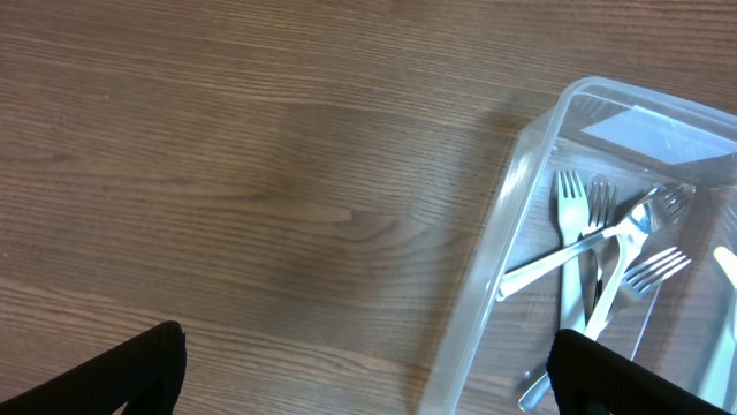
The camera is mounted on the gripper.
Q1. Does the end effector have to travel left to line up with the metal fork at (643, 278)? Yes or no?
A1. no

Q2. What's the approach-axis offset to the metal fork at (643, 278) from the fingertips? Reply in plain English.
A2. The remaining forward travel before the fingers are even with the metal fork at (643, 278) is 19.4 cm.

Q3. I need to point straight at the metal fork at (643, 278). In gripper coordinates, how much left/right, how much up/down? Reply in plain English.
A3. Aligning the claw with the metal fork at (643, 278) in the end effector's frame takes 23.8 cm right and 12.5 cm down.

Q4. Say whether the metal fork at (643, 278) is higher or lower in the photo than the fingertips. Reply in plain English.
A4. In the photo, the metal fork at (643, 278) appears higher than the fingertips.

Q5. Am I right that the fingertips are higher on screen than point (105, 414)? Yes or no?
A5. Yes.

